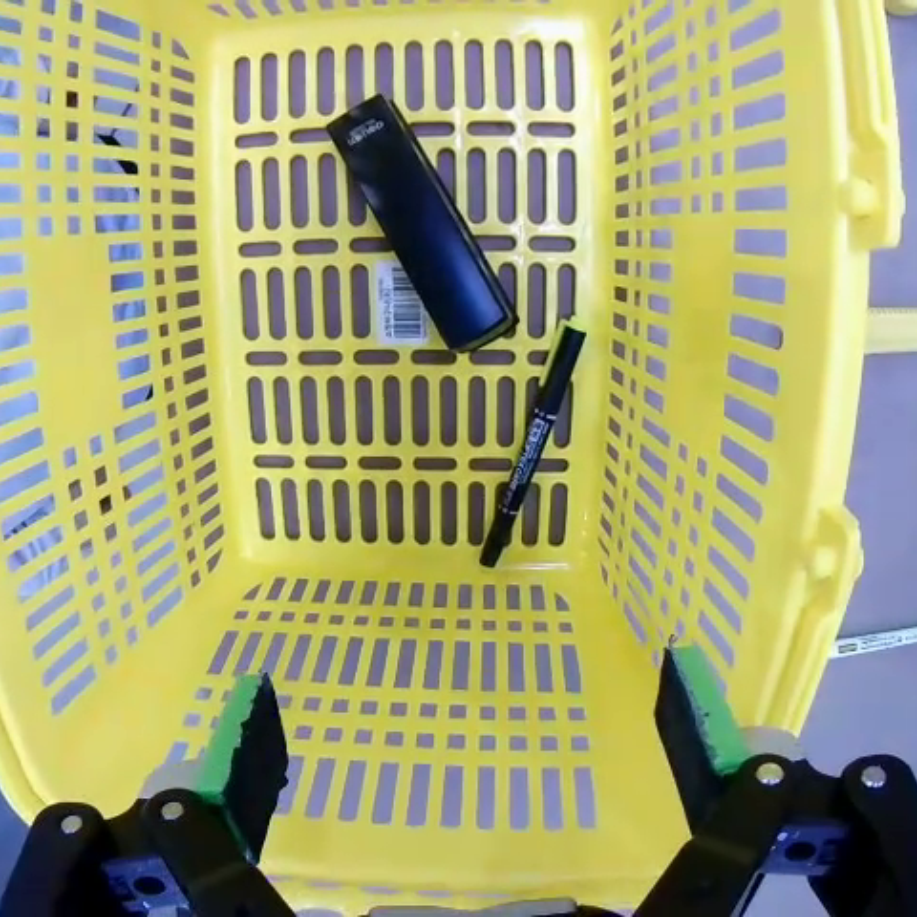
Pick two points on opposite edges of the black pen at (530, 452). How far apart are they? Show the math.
Actual span ≈ 12.7 cm
Edge pixels: (491, 566), (575, 322)
Apparent span = sqrt((575 - 491)^2 + (566 - 322)^2) = 258 px
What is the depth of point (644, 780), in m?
0.223
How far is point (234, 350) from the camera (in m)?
0.332
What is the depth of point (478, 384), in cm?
32.7
